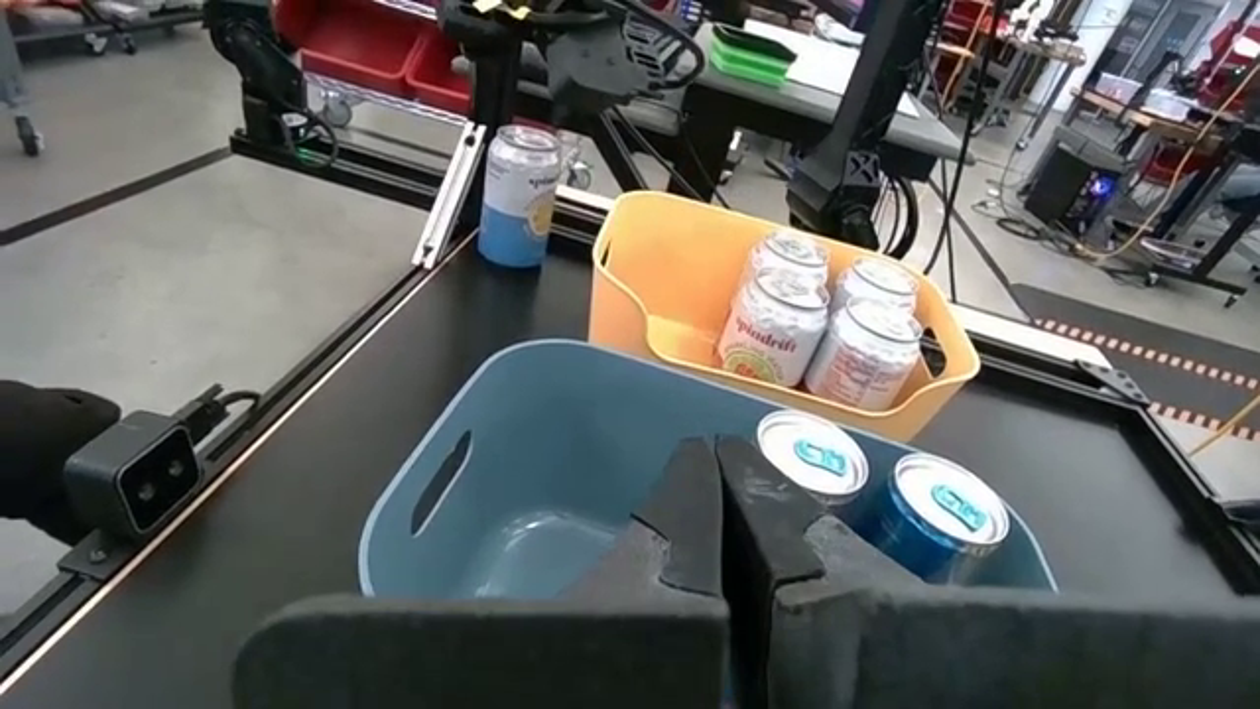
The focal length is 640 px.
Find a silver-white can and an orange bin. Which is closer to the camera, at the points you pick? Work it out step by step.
Silver-white can: at (776, 323), depth ~ 42.7 cm
Orange bin: at (676, 245), depth ~ 53.3 cm
Depths: 42.7 < 53.3
Closer: silver-white can
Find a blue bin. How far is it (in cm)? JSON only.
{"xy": [518, 489], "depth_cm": 36.4}
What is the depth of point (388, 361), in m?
0.478
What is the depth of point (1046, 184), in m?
4.382
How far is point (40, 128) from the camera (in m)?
2.552
